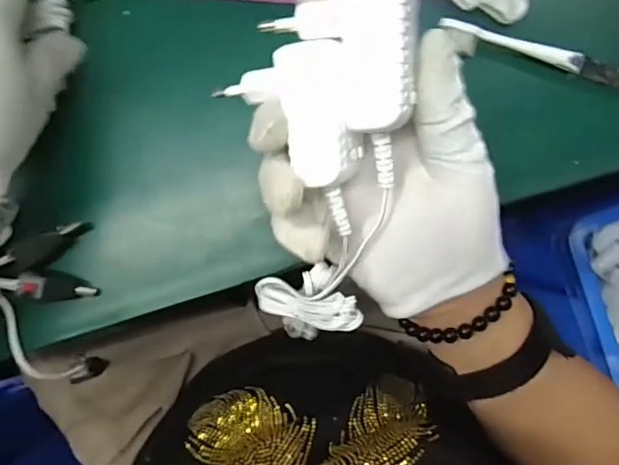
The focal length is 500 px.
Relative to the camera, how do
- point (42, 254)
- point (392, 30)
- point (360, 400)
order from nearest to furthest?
point (392, 30) < point (42, 254) < point (360, 400)

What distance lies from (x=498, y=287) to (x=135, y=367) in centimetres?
34.7

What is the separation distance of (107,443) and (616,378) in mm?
495

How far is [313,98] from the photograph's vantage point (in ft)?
0.67

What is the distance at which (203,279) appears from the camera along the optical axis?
30.7 cm

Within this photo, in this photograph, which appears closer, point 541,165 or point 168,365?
point 541,165

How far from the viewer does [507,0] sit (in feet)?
0.97

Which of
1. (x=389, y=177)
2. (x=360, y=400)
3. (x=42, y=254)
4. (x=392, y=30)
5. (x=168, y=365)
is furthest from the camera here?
(x=168, y=365)

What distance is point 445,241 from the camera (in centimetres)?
22.4

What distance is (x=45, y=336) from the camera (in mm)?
303

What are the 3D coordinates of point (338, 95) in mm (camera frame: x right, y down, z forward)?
(12, -54, 200)

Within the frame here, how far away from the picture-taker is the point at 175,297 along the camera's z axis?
12.07 inches

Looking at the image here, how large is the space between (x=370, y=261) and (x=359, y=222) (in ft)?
0.07

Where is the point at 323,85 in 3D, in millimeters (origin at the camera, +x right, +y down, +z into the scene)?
(6, -58, 200)

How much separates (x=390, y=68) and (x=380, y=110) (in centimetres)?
1.6

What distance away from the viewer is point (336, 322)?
0.789 ft

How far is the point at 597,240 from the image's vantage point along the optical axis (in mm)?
733

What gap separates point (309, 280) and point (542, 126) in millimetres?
173

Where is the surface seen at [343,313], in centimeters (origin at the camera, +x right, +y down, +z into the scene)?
(1.6, 3.8, 23.9)

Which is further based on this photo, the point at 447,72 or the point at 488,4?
the point at 488,4

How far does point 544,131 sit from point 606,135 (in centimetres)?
4.1

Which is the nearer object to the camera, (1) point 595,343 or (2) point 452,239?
(2) point 452,239

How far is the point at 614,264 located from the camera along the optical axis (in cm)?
73.6
